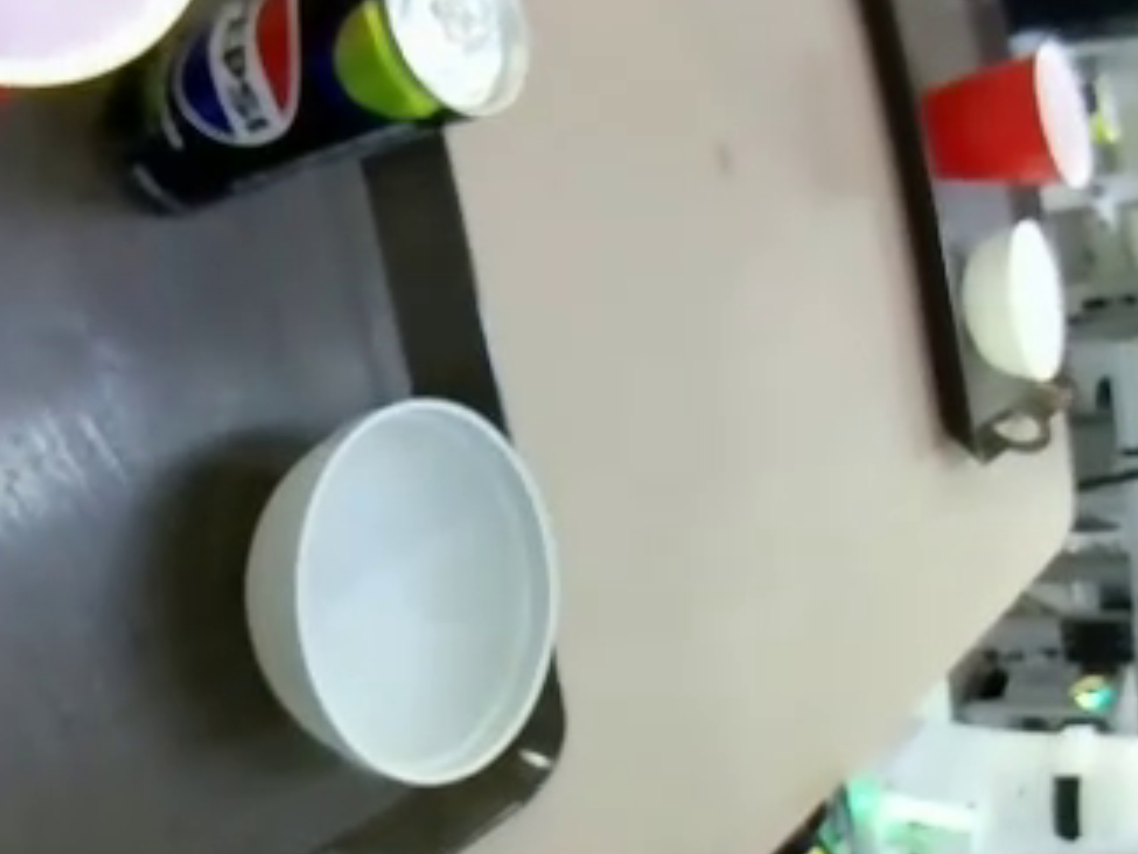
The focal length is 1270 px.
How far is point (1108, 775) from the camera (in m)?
0.956
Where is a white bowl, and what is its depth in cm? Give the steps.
Location: (400, 558)
Edge pixels: (400, 404), (400, 778)
Size in the image = 778 − 404 = 374 px
Physical size ≈ 11.1 cm
Depth = focal length × physical size / size in the image = 1270 × 11.1 / 374 = 37.7 cm
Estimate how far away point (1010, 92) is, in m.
0.726
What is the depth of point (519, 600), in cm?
41.6
